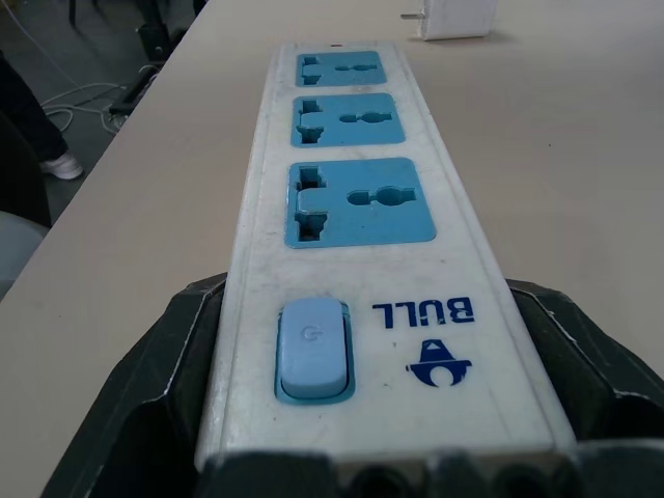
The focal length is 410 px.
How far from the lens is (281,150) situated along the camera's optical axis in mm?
108

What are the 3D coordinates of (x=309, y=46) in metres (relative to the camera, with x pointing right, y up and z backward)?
(-0.007, 0.081, -0.162)

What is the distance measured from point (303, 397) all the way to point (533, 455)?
0.108 ft

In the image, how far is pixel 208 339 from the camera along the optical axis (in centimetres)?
7.1

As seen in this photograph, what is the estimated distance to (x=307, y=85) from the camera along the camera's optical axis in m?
0.137

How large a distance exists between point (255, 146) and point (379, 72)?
0.198ft

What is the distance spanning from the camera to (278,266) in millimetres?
78

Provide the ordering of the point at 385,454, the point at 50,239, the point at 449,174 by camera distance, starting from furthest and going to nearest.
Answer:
the point at 50,239 > the point at 449,174 > the point at 385,454

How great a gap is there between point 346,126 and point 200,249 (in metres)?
0.062

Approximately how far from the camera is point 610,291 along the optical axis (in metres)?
0.125

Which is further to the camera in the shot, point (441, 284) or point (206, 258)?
point (206, 258)

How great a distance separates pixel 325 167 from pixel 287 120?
0.091 feet

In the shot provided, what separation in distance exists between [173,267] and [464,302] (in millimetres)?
94

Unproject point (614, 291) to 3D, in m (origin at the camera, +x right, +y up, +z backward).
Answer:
(0.089, -0.013, -0.125)

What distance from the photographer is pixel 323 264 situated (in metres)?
0.078

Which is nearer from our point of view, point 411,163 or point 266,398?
point 266,398

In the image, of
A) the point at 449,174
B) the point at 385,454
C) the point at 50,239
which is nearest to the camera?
the point at 385,454

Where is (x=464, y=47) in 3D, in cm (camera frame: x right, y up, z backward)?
(8.9, 13.0, -26.3)

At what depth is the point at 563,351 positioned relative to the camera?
67mm

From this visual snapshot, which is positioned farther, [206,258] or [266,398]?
[206,258]

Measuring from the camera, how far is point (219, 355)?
0.219 feet

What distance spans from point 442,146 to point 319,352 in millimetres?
70

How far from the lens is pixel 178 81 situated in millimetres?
227
